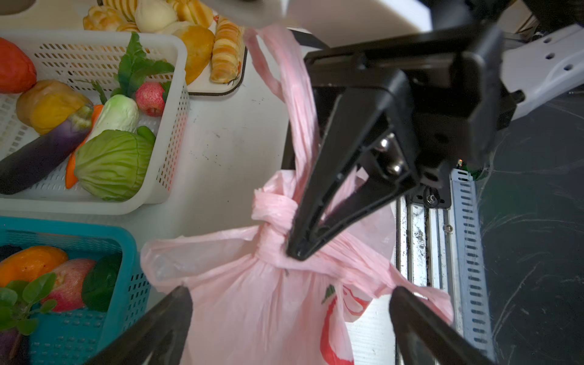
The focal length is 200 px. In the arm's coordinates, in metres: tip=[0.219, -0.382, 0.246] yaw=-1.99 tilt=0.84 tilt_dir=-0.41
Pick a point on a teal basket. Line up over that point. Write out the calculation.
Teal basket: pixel (71, 335)
Where the gripper would land: (290, 277)
Error right in the picture ≈ -0.306 m
Error up in the picture ≈ -0.070 m
Picture right, in the arm's axes = (cos(yaw), sin(yaw)) = (cos(-1.99), sin(-1.99)) = (-0.407, -0.913)
Picture up, in the arm's axes = (-sin(yaw), cos(yaw)) = (0.913, -0.407)
Move = error right × picture right + error up × picture up = -0.306 × (-0.407, -0.913) + (-0.070) × (0.913, -0.407) = (0.061, 0.308) m
Target = tip + move = (0.219, -0.382) + (0.061, 0.308) = (0.280, -0.074) m
Distance to move = √(0.061² + 0.308²) = 0.314 m
Lined up to begin with (within 0.02 m)? 0.314 ≥ 0.02, so no
